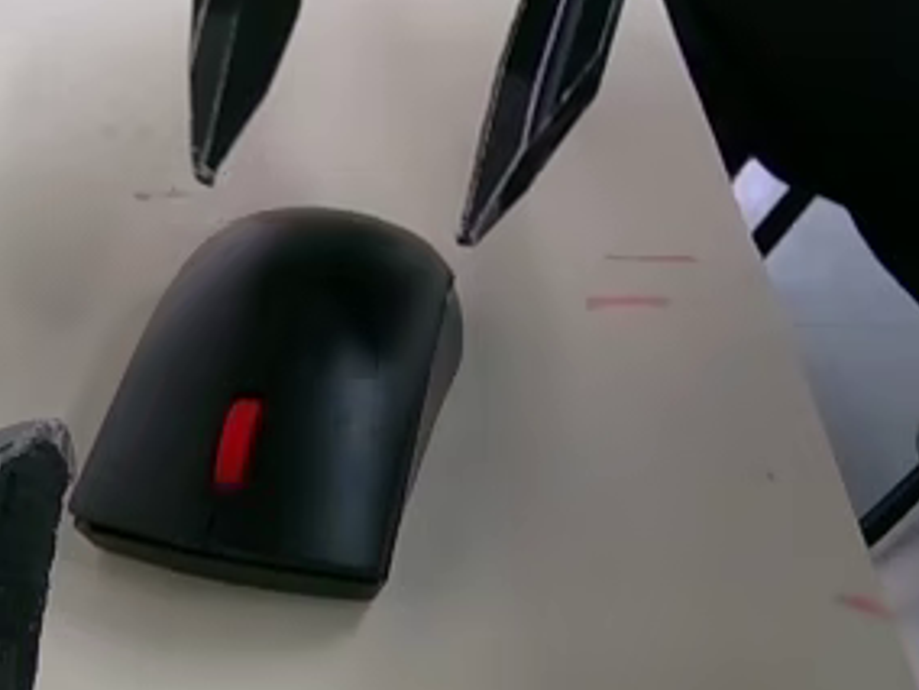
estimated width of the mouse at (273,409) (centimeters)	6
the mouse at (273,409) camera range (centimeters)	23
